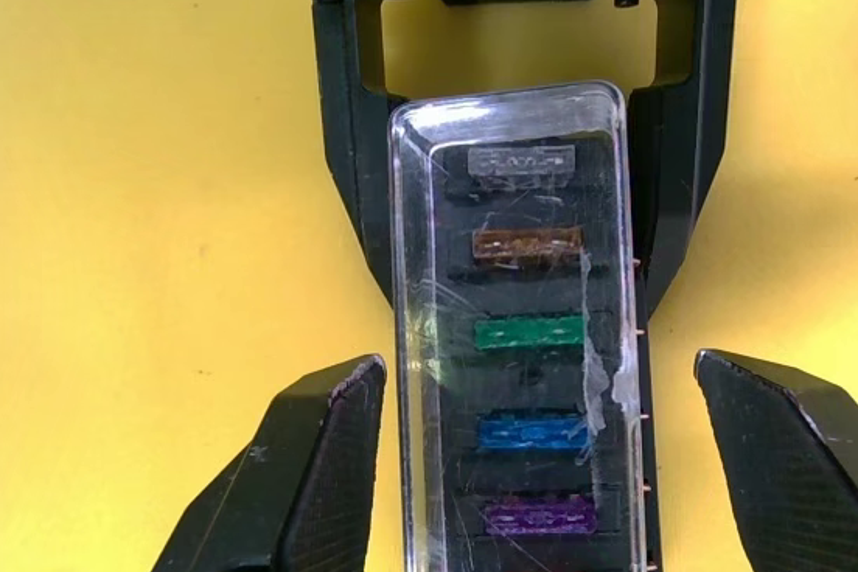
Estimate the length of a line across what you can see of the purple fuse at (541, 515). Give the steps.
Real size ≈ 2.0 cm
Endpoints: (484, 517), (596, 514)
Size in the image = √((596 - 484)² + (517 - 514)²) = 112 px
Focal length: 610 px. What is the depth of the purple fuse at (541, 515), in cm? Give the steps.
Distance from the camera = focal length × real size / size in the image = 610 × 2.0 / 112 = 10.9 cm
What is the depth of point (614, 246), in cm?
10.6
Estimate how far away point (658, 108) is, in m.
0.109
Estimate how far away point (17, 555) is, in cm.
14.9
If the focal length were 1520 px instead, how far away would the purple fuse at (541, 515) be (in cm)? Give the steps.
Distance from the camera = focal length × real size / size in the image = 1520 × 2.0 / 112 = 27.1 cm
